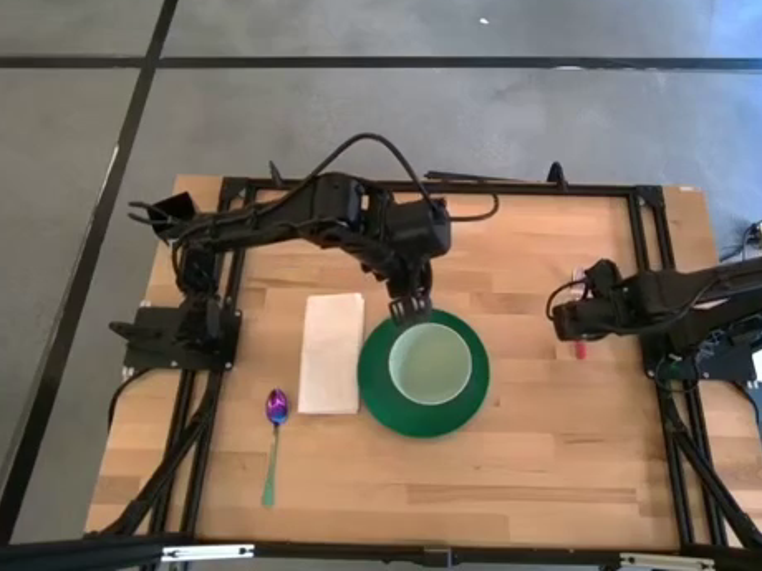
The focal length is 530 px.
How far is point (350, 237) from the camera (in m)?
0.572
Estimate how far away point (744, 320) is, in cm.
83.5
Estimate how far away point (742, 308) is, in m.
0.831
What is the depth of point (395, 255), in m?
0.670
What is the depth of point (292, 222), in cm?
57.4
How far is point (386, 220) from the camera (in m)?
0.597
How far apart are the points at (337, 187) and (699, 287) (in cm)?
50.6
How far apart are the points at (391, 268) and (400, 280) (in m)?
0.032
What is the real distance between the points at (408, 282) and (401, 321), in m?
0.061
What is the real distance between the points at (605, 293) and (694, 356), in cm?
20.6
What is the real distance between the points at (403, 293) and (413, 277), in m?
0.030
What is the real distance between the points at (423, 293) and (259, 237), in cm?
21.7
